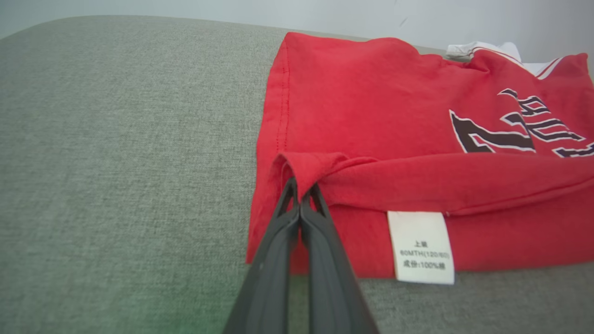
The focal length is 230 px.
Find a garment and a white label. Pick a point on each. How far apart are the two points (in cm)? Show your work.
Garment: pixel (417, 132), depth ≈ 14.9 cm
White label: pixel (423, 260), depth ≈ 9.3 cm
Offset in the image plane ≈ 6.7 cm
Depth offset = 14.9 - 9.3 = 5.6 cm
Straight-line distance = √(offset in the image plane² + depth offset²) = √(6.7² + 5.6²) = 8.7 cm
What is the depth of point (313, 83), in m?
0.161
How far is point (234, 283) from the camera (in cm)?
9.2
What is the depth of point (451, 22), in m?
0.467
